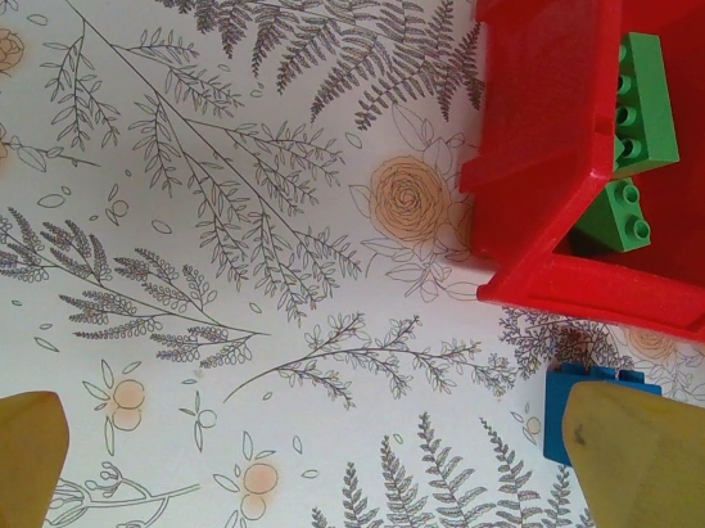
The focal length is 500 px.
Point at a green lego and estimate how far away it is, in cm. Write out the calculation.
Position in the image: (644, 107)
Edges: (646, 170), (651, 35)
Apparent span = sqrt((651 - 646)^2 + (170 - 35)^2) = 135 px
True span: about 6.6 cm
Depth = focal length * true span / apparent span = 500 * 6.6 / 135 = 24.4 cm
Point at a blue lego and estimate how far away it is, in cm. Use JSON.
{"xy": [561, 379], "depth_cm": 22.3}
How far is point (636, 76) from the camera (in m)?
0.233
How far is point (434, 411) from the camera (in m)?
0.212
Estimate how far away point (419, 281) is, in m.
0.219
